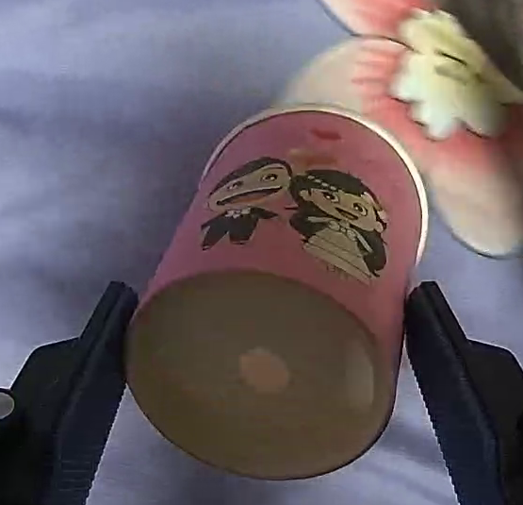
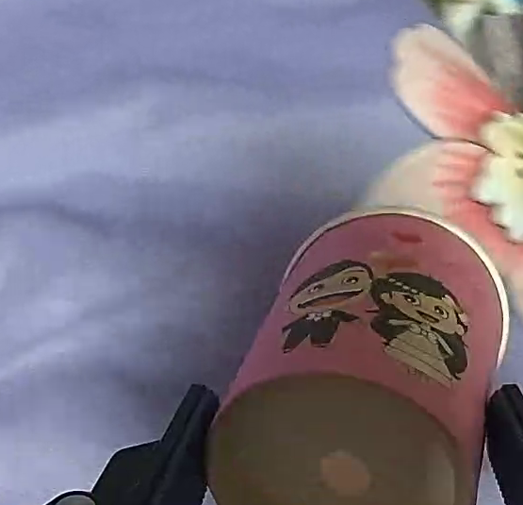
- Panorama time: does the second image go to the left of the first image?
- yes
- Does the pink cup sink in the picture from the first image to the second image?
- yes
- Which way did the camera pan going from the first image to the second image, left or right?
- left
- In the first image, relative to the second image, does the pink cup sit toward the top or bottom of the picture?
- top
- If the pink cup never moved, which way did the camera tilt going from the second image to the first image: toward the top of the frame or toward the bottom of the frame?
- toward the bottom of the frame
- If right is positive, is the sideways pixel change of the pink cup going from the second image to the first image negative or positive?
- negative
